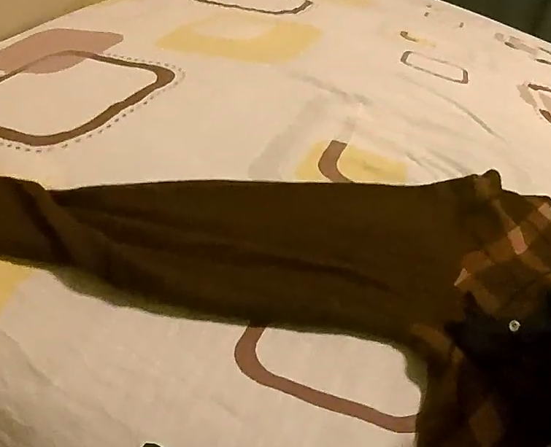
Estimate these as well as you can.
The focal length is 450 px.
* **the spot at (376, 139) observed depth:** 15.7 inches
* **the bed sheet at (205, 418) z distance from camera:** 7.0 inches
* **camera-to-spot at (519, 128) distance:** 19.4 inches
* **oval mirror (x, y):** oval mirror not found
